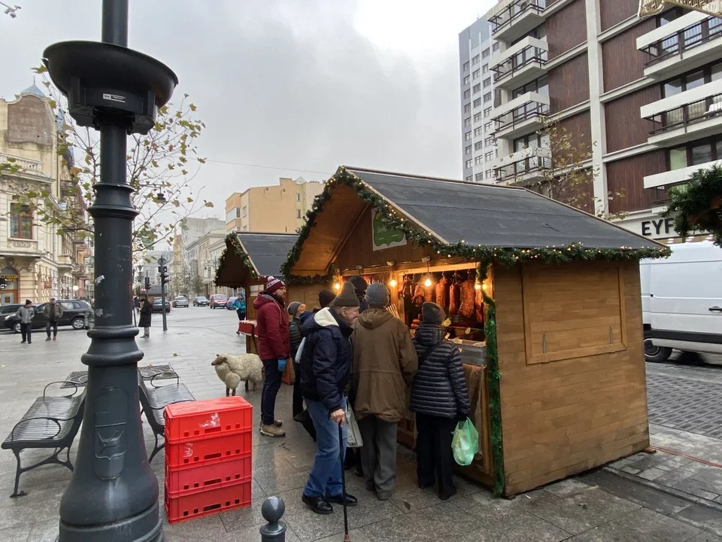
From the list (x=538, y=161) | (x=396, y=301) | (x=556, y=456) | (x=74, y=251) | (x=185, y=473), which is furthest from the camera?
(x=74, y=251)

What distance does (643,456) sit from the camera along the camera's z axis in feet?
16.6

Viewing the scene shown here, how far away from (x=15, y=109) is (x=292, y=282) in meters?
38.0

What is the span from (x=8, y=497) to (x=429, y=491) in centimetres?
391

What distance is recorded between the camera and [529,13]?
29688 millimetres

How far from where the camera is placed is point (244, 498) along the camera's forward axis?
3967 millimetres

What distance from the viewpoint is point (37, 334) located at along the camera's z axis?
877 inches

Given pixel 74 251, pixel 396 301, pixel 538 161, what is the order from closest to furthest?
pixel 396 301, pixel 538 161, pixel 74 251

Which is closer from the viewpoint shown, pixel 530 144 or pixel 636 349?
pixel 636 349

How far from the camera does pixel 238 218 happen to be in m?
71.3

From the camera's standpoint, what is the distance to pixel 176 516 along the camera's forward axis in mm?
3693

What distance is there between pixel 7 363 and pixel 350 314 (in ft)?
42.4

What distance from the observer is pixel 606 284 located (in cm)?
499

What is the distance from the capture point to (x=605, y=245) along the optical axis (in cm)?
473

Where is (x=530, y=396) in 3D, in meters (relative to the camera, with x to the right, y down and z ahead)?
(1.62, 1.19, 4.34)

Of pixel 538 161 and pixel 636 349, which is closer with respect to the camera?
pixel 636 349

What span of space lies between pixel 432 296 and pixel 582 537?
12.6 ft

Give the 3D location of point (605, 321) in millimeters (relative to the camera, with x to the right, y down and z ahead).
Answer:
(2642, 550, 4926)

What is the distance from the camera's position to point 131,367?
298 centimetres

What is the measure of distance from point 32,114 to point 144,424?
38.7 meters

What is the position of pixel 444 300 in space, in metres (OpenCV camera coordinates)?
(1.22, 0.43, 6.61)

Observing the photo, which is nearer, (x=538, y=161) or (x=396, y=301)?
(x=396, y=301)

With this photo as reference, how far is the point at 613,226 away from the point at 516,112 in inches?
1156
